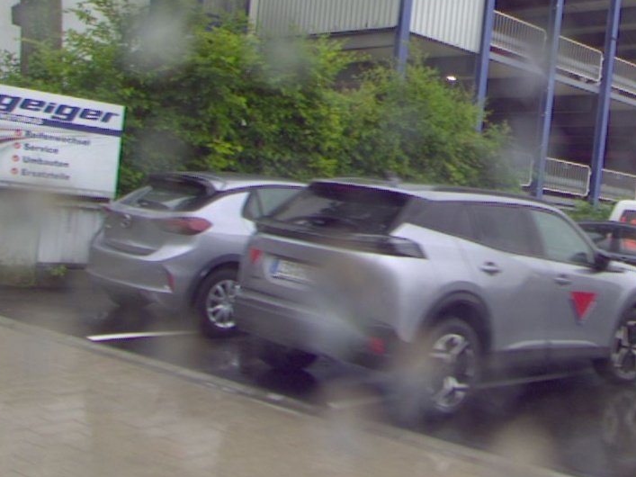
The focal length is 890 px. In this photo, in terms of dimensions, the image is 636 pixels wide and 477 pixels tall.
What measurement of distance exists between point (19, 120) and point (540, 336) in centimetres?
591

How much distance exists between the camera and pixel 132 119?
11086 mm

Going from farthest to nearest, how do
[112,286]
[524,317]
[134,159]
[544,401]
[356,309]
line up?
1. [134,159]
2. [112,286]
3. [544,401]
4. [524,317]
5. [356,309]

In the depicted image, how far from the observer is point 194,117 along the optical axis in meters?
12.5

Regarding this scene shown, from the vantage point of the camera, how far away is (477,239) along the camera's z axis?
6113 millimetres

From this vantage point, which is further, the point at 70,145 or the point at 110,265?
the point at 70,145

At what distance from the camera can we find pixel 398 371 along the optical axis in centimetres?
557

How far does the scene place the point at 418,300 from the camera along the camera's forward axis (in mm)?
5641

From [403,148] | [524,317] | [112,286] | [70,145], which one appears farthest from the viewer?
[403,148]

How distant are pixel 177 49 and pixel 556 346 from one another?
6507 mm

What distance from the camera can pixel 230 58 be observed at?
11.3 meters

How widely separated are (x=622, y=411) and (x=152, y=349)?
384 centimetres

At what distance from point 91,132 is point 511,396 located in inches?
221

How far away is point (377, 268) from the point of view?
5.64 meters

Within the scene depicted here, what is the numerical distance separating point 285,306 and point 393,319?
846mm

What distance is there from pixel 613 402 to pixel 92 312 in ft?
15.9

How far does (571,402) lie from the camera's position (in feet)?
22.0

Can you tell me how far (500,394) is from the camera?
6966 mm

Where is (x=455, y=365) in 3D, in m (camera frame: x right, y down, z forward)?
(0.94, 0.83, 5.95)

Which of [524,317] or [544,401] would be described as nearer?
[524,317]

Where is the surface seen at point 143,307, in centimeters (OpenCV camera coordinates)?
(-172, 67, 936)

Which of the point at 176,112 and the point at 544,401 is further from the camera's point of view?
the point at 176,112

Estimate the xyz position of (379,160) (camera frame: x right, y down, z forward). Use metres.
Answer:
(0.96, -1.14, 13.57)
